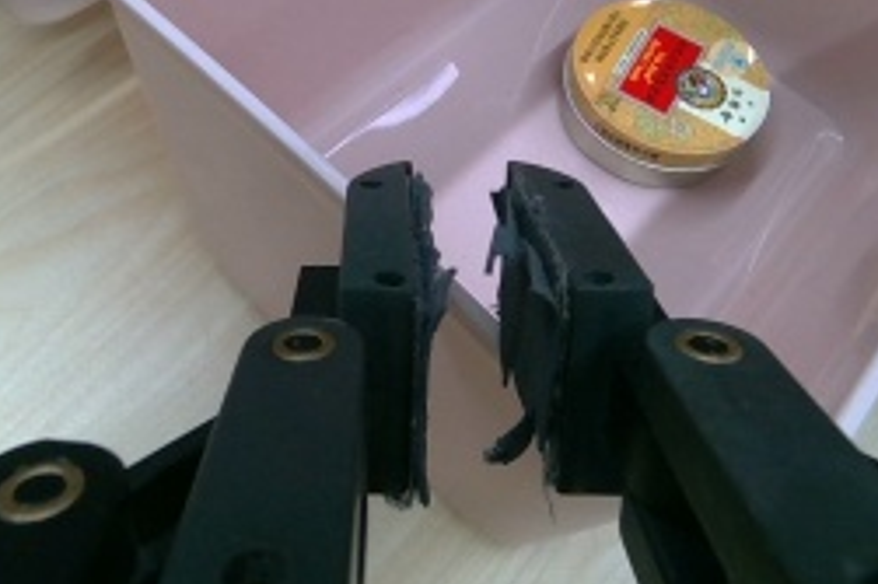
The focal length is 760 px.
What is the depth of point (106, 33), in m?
0.288
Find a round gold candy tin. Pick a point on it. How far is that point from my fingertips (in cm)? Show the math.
Where the fingertips would meet: at (459, 242), depth ≈ 11.4 cm
Round gold candy tin: at (666, 71), depth ≈ 26.4 cm
Ahead = object depth - fingertip depth = 26.4 - 11.4 = 15.0 cm
Right of the fingertips ≈ 8.5 cm
Down from the fingertips ≈ -5.0 cm
Total distance = √(ahead² + right² + down²) = √(15.0² + 8.5² + (-5.0)²) = 18.0 cm
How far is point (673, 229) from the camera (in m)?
0.261
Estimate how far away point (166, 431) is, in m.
0.217
